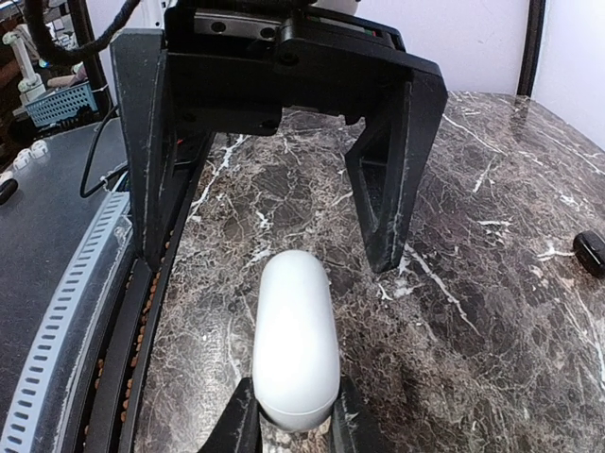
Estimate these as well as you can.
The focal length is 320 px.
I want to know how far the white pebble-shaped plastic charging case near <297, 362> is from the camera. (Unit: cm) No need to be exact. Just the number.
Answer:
8
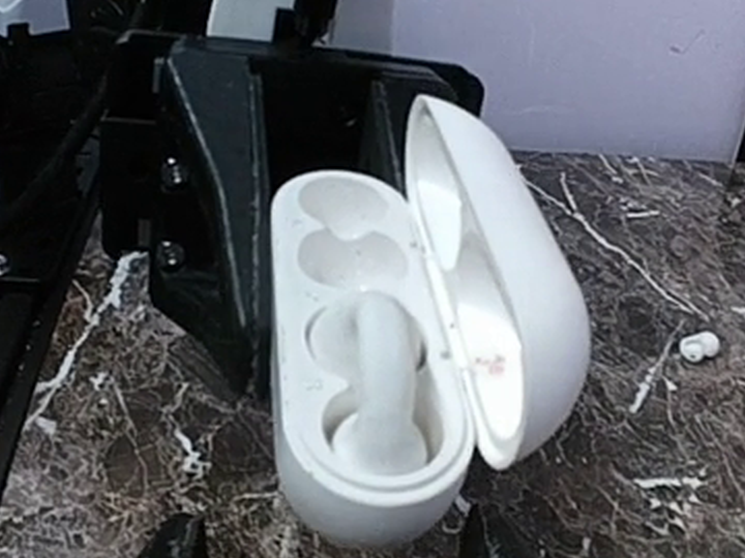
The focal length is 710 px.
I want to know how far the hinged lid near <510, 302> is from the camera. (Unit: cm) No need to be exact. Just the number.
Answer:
8
